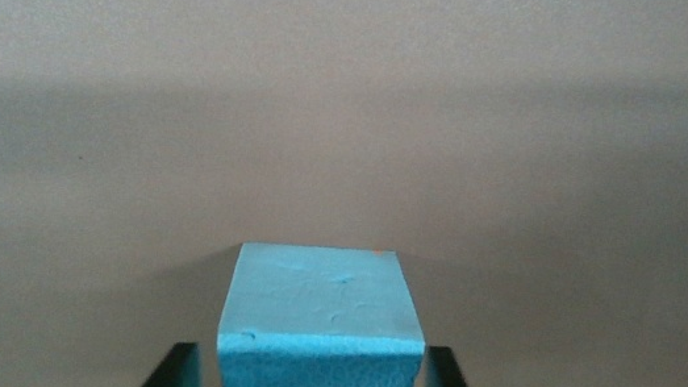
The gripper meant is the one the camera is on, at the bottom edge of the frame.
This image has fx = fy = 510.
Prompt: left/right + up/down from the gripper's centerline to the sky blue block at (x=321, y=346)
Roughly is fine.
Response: Right: 0 cm, then up: 2 cm.

